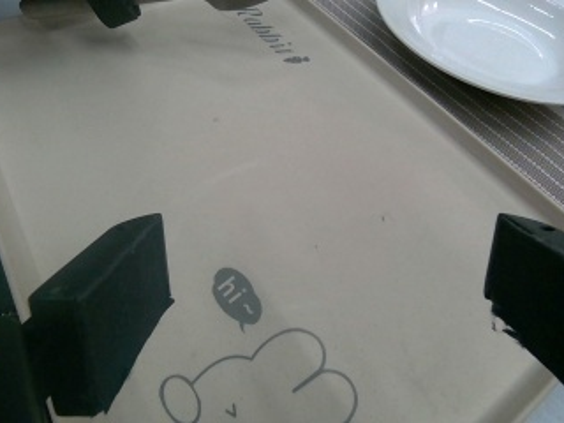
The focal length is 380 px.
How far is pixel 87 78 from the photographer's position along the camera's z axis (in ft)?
0.875

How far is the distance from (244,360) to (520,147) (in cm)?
23.3

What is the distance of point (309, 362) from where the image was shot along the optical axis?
173 mm

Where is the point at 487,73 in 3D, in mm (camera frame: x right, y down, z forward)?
(159, -107, 291)

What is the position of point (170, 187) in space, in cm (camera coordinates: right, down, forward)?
(-6.4, -1.4, 22.1)

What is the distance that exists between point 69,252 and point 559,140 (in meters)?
0.325

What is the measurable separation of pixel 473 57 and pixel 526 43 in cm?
6.0

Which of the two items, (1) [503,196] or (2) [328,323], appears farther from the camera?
(1) [503,196]

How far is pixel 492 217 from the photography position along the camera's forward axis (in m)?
0.222

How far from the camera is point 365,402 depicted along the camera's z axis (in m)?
0.166

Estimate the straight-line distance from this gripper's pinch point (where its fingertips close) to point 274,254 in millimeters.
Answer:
93

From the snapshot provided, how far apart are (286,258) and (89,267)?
13.6cm

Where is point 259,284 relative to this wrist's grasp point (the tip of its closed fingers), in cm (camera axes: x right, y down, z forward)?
(-2.3, 3.0, 8.0)

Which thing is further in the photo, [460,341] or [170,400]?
[460,341]

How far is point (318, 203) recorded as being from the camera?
0.221 m

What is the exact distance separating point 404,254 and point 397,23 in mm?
179

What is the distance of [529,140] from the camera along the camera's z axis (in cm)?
26.7

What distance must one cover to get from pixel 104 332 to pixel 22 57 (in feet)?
0.942

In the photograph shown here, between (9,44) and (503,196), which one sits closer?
(503,196)

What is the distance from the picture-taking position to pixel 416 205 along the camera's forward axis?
0.225 meters

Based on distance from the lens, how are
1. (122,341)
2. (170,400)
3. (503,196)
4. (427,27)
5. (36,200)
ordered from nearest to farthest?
(122,341) < (170,400) < (36,200) < (503,196) < (427,27)

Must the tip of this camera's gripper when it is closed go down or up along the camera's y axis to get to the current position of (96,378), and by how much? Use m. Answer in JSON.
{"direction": "down", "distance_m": 0.022}

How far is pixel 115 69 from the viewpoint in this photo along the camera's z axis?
0.274m

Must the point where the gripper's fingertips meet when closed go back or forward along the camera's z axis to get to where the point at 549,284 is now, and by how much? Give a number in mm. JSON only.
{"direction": "back", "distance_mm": 36}

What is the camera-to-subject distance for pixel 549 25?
323 millimetres

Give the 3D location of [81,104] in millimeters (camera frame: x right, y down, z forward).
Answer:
(-131, -70, 253)

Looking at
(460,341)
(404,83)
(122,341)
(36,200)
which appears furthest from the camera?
(404,83)
